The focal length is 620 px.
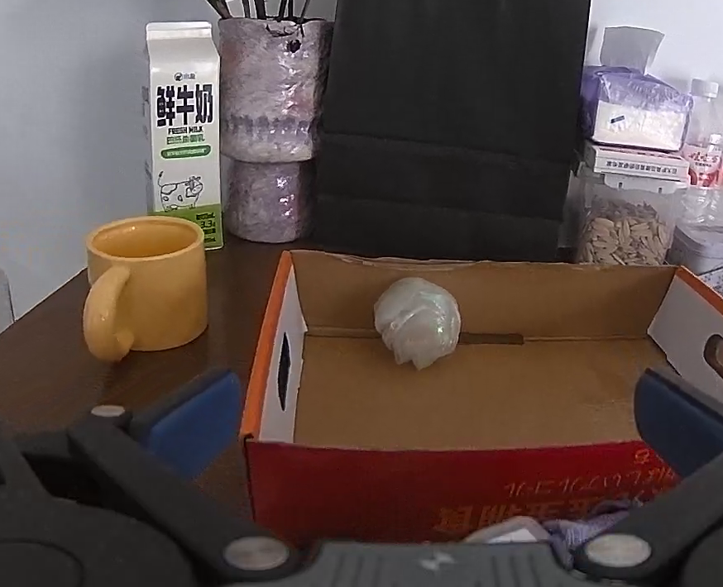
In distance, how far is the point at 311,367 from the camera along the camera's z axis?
0.44 metres

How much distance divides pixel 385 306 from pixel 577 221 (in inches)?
11.14

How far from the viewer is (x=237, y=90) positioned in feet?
1.95

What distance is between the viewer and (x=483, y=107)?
22.51 inches

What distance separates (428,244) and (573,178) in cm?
16.8

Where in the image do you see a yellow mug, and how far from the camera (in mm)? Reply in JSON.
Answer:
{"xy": [149, 283], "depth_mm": 424}

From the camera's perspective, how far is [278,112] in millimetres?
601

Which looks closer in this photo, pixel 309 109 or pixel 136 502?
pixel 136 502

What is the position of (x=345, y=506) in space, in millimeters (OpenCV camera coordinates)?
(-9, 97, 272)

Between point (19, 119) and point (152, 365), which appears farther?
point (19, 119)

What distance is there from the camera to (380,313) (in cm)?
44.4

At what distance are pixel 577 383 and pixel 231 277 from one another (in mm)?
328

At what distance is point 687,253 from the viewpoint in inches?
23.00

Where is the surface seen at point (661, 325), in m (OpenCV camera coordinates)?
(0.251, 0.032, 0.479)

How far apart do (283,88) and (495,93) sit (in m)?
0.21

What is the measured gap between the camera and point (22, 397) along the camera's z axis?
0.38 metres

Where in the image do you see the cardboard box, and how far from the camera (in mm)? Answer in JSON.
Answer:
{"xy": [527, 398], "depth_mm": 420}

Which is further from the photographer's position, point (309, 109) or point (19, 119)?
point (19, 119)

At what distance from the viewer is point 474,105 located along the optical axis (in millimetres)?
573
